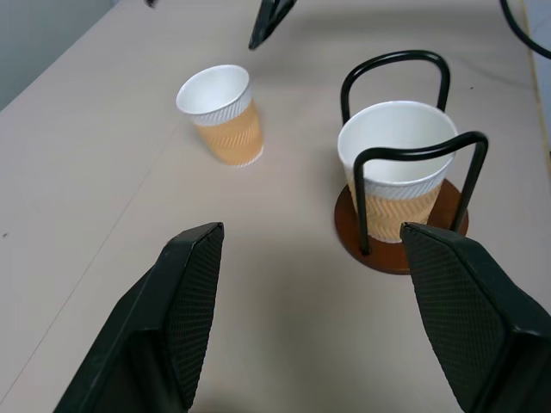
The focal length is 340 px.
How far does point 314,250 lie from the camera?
0.285 meters

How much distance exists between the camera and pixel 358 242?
0.273 meters

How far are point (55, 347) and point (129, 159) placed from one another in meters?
0.221

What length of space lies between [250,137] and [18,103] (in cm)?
52.0

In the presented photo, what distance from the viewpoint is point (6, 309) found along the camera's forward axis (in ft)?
1.086

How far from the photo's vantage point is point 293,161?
35.0 centimetres

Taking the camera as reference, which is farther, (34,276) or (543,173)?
(34,276)

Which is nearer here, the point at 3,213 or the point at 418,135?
the point at 418,135

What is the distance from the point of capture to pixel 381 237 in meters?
0.260

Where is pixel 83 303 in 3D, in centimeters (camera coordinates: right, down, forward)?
(-17.8, 8.9, 31.2)

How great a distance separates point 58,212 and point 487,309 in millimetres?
442

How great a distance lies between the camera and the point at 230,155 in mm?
352

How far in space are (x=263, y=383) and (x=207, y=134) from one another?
22.1cm

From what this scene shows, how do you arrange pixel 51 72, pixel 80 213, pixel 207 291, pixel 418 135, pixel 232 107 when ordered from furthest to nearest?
pixel 51 72 > pixel 80 213 > pixel 232 107 > pixel 418 135 > pixel 207 291

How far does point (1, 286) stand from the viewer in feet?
1.149

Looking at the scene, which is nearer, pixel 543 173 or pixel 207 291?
pixel 207 291

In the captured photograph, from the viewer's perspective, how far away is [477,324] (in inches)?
2.60

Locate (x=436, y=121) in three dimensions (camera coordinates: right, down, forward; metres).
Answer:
(0.101, -0.054, 0.211)

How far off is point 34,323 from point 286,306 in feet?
0.792

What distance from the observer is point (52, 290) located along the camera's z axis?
330 millimetres

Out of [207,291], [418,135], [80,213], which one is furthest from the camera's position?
[80,213]

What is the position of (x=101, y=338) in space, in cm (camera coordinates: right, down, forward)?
(-3.1, 2.4, 6.1)
